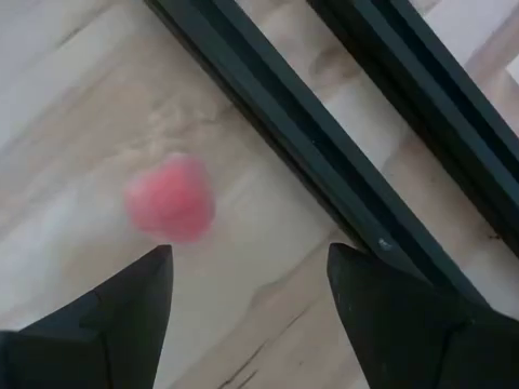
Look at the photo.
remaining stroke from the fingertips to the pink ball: 40 mm
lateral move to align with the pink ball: 31 mm left
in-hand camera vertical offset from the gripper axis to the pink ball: 5 mm up
